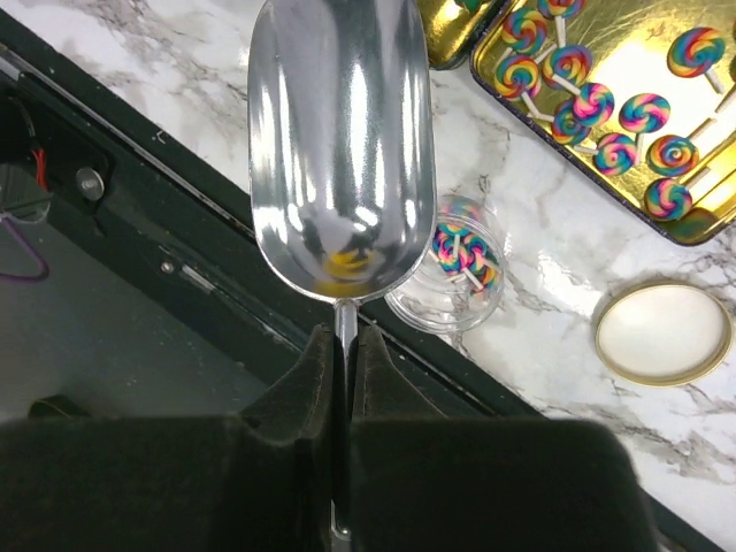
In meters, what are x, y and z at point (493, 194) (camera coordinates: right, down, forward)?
(0.088, -0.060, 0.324)

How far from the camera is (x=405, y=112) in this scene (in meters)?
0.114

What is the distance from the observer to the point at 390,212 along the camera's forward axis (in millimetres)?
119

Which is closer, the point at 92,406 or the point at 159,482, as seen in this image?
the point at 159,482

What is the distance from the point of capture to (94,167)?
1.322 ft

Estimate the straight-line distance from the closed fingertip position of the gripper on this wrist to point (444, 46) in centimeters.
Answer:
18.9

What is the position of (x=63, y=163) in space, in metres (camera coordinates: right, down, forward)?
(-0.283, -0.105, 0.411)

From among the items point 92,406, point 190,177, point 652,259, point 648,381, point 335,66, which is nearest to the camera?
point 335,66

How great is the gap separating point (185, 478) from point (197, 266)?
1.379 ft

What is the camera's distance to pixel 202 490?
0.031 meters

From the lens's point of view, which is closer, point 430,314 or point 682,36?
point 682,36

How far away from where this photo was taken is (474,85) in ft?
0.982

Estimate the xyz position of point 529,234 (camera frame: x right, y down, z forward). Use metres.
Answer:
(0.115, -0.032, 0.328)

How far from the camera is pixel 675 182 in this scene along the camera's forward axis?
0.916 feet

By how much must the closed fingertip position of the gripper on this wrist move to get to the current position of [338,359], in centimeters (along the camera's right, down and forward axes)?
(-0.2, 0.1, -3.6)

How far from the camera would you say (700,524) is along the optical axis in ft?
1.261

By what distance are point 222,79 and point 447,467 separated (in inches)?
14.75

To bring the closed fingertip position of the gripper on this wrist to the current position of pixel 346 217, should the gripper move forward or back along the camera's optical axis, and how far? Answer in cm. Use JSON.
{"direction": "back", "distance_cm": 3.2}

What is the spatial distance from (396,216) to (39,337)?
22.83 inches

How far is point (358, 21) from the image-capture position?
104mm

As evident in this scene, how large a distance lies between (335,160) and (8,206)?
1.647ft

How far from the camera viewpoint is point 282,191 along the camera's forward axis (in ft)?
0.385

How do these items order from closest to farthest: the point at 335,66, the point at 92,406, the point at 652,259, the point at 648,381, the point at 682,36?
the point at 335,66 → the point at 682,36 → the point at 652,259 → the point at 648,381 → the point at 92,406

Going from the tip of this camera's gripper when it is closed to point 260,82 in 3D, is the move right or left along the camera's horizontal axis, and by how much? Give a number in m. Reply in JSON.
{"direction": "left", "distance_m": 0.022}

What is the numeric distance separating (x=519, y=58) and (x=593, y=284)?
0.547ft

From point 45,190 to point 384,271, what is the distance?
0.456 metres

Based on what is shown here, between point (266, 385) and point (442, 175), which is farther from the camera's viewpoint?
point (266, 385)
